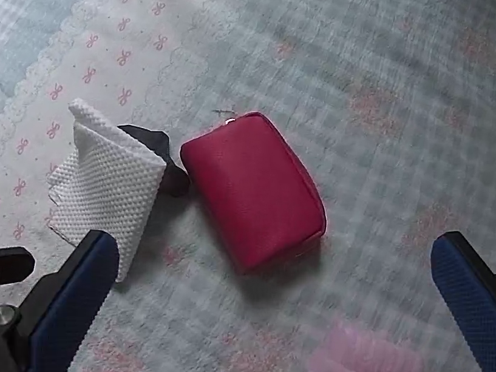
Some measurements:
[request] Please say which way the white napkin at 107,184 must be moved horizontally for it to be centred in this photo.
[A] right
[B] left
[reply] A
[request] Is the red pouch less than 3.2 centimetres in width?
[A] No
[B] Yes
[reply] A
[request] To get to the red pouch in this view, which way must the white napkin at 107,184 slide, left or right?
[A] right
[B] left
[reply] A
